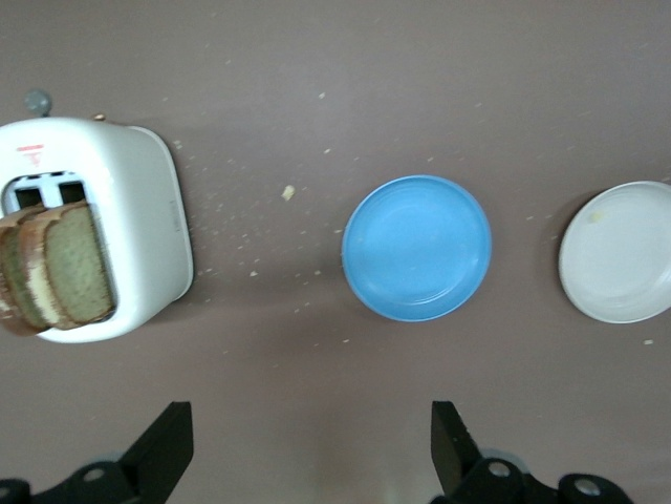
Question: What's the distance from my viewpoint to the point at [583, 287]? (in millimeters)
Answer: 565 millimeters from the camera.

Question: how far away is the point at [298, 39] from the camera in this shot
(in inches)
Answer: About 19.8 inches.

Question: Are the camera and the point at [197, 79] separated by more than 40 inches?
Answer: no

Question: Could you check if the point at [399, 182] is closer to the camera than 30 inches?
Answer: yes

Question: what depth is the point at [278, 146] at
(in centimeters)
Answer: That's 53.0 centimeters.

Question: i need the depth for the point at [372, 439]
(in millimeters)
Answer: 625 millimeters from the camera.

